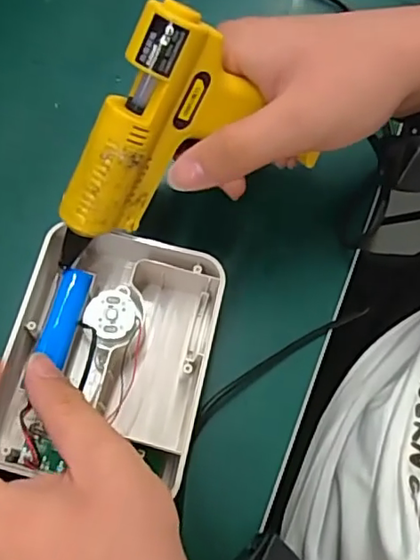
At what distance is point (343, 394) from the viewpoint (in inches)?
17.23

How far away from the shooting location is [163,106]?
249 millimetres

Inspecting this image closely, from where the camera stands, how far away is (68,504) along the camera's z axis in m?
0.22

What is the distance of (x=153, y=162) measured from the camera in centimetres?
27.3

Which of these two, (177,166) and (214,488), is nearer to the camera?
(177,166)

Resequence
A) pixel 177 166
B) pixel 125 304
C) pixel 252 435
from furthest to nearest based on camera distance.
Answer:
pixel 252 435 > pixel 125 304 > pixel 177 166

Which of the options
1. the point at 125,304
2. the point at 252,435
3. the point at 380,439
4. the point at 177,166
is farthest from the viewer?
the point at 380,439

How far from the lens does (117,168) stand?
25.9cm

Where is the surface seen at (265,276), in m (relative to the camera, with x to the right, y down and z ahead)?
(0.033, -0.004, 0.356)

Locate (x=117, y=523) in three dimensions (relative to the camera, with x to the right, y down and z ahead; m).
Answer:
(-0.037, 0.093, 0.227)

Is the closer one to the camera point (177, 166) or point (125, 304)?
point (177, 166)

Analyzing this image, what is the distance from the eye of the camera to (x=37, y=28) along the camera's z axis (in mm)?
388

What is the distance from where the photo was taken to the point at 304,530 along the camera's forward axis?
0.42 metres

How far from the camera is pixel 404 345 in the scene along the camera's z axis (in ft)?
1.44

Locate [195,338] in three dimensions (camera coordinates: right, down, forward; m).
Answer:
(-0.010, 0.031, 0.318)

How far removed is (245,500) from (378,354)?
17.9 cm

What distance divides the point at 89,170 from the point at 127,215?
0.115 ft

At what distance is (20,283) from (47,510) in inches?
6.16

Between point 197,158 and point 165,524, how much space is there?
0.516ft

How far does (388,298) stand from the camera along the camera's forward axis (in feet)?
1.58

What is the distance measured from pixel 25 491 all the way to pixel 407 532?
0.720ft

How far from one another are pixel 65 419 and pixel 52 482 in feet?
0.10
